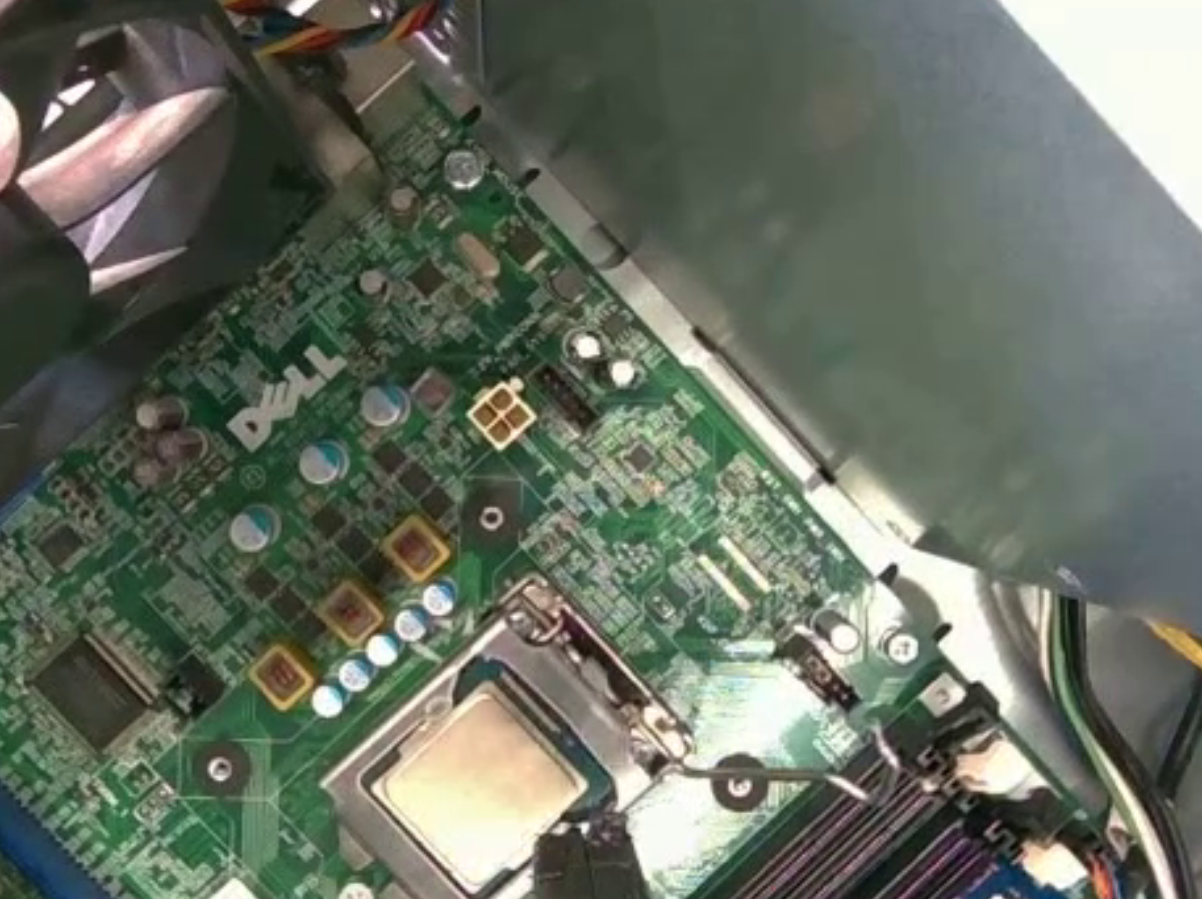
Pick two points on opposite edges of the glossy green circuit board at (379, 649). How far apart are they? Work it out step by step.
Physical size ≈ 15.9 cm
Edges: (116, 895), (683, 366)
Size in pixels = √((683 - 116)² + (895 - 366)²) = 775 px
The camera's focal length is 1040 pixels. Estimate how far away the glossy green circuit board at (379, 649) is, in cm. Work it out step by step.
Distance = focal length · physical size / size in pixels = 1040 · 15.9 / 775 = 21.3 cm
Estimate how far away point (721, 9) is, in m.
0.11
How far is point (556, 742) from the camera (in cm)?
20.9
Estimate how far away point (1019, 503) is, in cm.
14.2
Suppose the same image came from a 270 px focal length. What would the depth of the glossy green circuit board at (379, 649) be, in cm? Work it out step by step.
Distance = focal length · physical size / size in pixels = 270 · 15.9 / 775 = 5.5 cm
